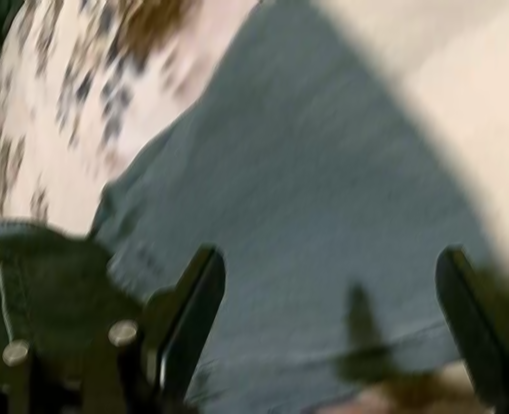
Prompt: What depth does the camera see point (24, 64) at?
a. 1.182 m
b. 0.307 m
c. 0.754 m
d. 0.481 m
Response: c

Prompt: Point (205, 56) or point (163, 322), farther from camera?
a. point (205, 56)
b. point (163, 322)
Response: a

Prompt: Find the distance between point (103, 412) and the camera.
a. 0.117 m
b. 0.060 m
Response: b

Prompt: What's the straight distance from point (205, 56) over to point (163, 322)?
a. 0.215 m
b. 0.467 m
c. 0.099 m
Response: a

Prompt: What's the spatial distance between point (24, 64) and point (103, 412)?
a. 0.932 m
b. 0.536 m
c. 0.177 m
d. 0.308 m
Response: a

